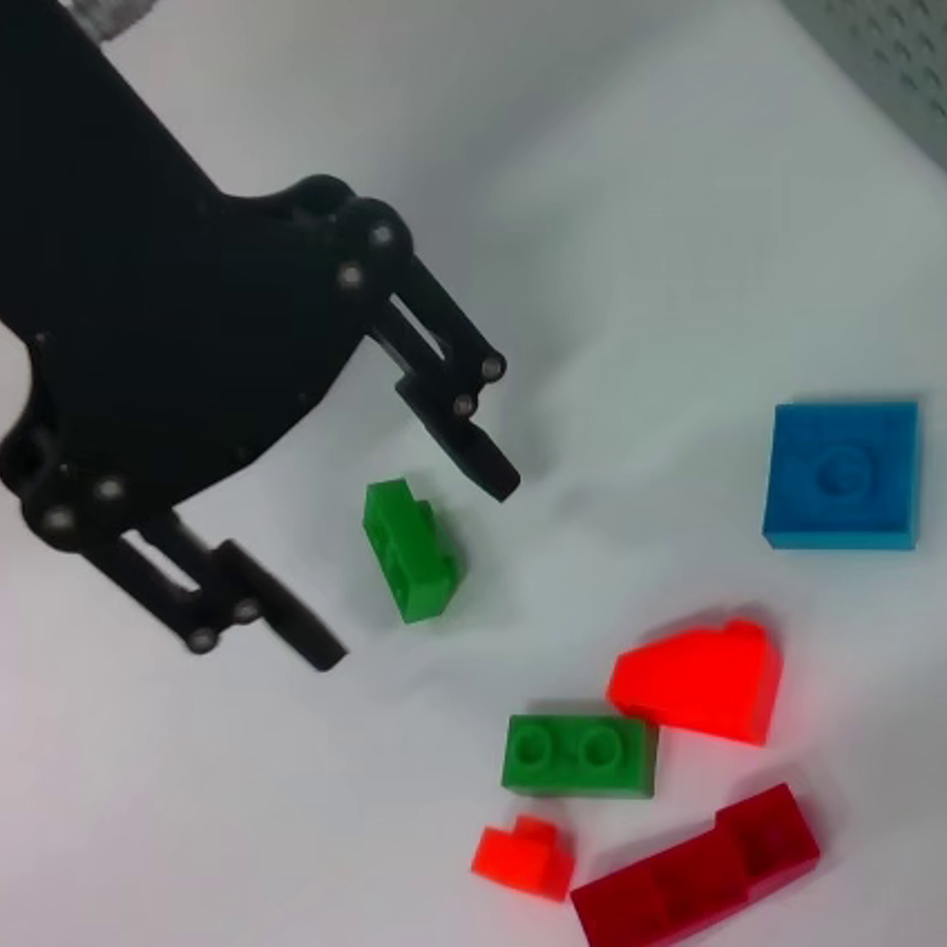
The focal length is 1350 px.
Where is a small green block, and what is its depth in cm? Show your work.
Location: (409, 548)
Edge pixels: (382, 482), (439, 613)
Apparent size = sqrt((439 - 382)^2 + (613 - 482)^2) = 143 px
Physical size ≈ 3.5 cm
Distance from the camera = focal length * physical size / apparent size = 1350 * 3.5 / 143 = 33.0 cm
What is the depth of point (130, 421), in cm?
23.1
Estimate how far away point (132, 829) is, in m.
0.33
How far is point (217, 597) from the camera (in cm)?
27.0
